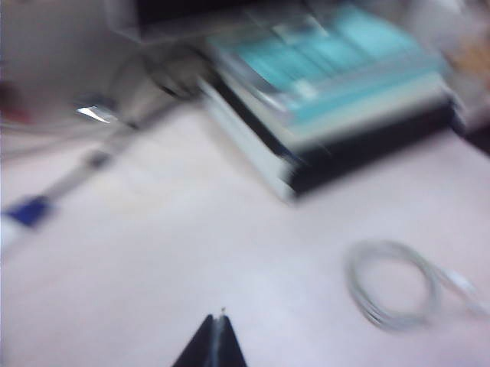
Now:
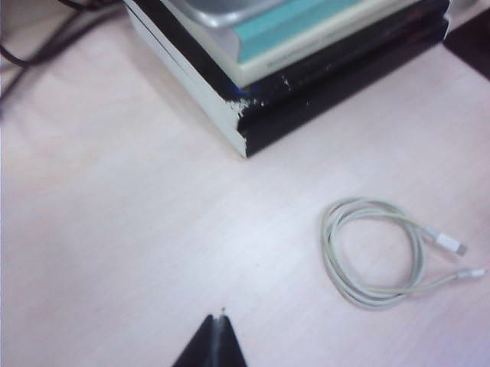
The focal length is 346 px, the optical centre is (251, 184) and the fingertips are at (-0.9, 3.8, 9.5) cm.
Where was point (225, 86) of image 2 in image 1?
[274, 144]
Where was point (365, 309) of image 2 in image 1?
[384, 329]
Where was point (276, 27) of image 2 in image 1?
[317, 106]
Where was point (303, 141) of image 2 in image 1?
[337, 196]
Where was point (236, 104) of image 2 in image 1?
[282, 157]
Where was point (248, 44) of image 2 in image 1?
[295, 116]
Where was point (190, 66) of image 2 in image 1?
[249, 131]
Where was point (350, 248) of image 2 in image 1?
[374, 279]
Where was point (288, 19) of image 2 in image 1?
[327, 101]
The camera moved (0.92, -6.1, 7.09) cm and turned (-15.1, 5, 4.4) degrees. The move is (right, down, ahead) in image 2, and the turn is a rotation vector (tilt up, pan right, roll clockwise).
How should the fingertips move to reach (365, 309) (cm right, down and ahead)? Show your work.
Same point in image 1: (384, 329)
Lens distortion: small
With the camera's turn undone = (384, 329) rotated by (15.1, -5, -4.4) degrees = (349, 220)
Disparity in y = 220 - 309 = -89 px
Pixels from centre = 220 - 184 = 36 px
Depth = (focal length * move down - pixels from centre * move ahead) / disparity = (346 * (-6.1) - 36 * 7.09) / (-89) = (-2110.6 - 255.24) / (-89) = -2365.84 / (-89) = 26.6 cm
Right of the camera = (x - centre x) * depth / focal length = (365 - 251) * 26.6 / 346 = 8.8 cm
Down from the camera = (y - centre y) * depth / focal length = (309 - 184) * 26.6 / 346 = 9.6 cm
Offset = (right, down, depth) - fingertips = (8.8, 9.6, 26.6) - (-0.9, 3.8, 9.5) = (9.7, 5.8, 17.1) cm
Between the fingers? no
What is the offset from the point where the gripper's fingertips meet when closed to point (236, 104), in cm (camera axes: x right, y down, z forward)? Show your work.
Same point in image 1: (282, 157)
Lens distortion: small
With the camera's turn undone = (282, 157) rotated by (15.1, -5, -4.4) degrees = (247, 60)
Disparity in y = 60 - 104 = -44 px
Pixels from centre = 60 - 184 = -124 px
Depth = (focal length * move down - pixels from centre * move ahead) / disparity = (346 * (-6.1) - (-124) * 7.09) / (-44) = (-2110.6 - (-879.16)) / (-44) = -1231.44 / (-44) = 28.0 cm
Right of the camera = (x - centre x) * depth / focal length = (236 - 251) * 28.0 / 346 = -1.2 cm
Down from the camera = (y - centre y) * depth / focal length = (104 - 184) * 28.0 / 346 = -6.5 cm
Offset = (right, down, depth) - fingertips = (-1.2, -6.5, 28.0) - (-0.9, 3.8, 9.5) = (-0.3, -10.3, 18.5) cm
Between the fingers? no
